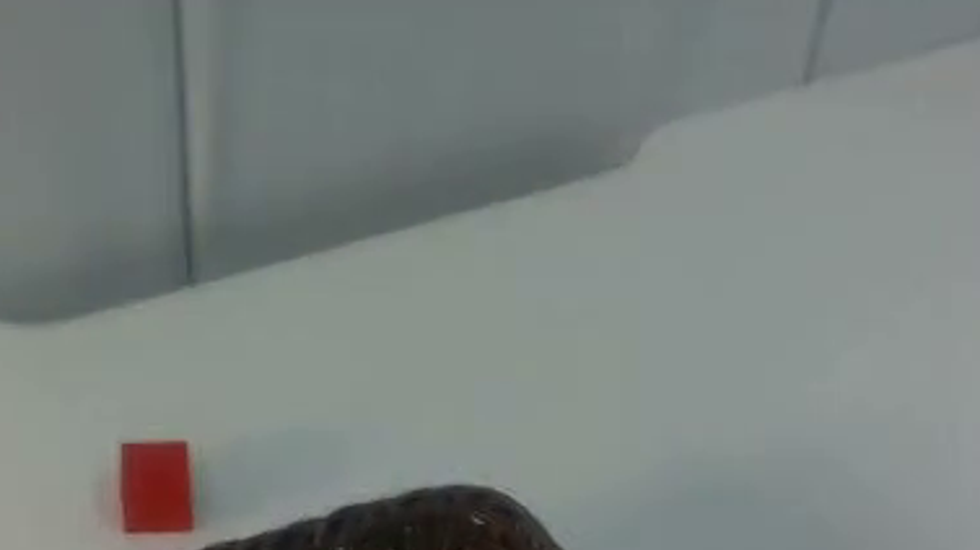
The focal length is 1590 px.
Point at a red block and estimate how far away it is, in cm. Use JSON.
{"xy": [154, 481], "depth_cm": 65.5}
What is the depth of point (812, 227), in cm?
85.3
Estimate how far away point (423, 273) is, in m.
0.813
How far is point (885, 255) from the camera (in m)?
0.833
